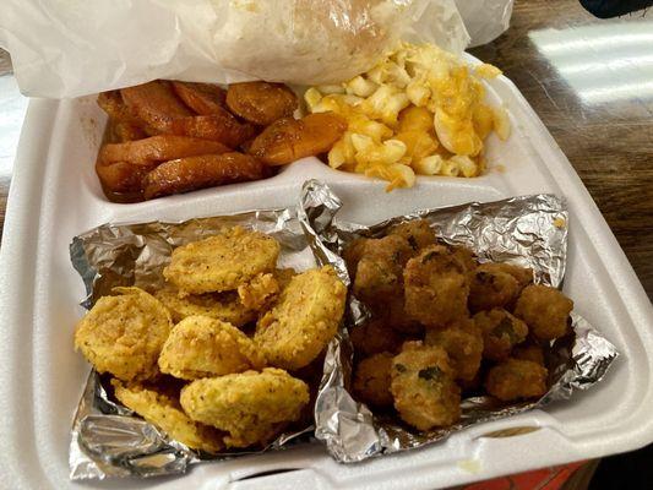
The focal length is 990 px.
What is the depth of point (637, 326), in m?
0.35
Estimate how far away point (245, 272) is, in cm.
34.4
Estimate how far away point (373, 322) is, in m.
0.35
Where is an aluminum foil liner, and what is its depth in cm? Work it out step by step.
Position in the image: (489, 241)
Edge pixels: (317, 396), (565, 244)
Span in pixels = sqrt((565 - 317)^2 + (396 - 244)^2) = 291 px
Physical span: about 10.8 cm
Distance from the camera = focal length * physical span / span in pixels = 990 * 10.8 / 291 = 36.7 cm
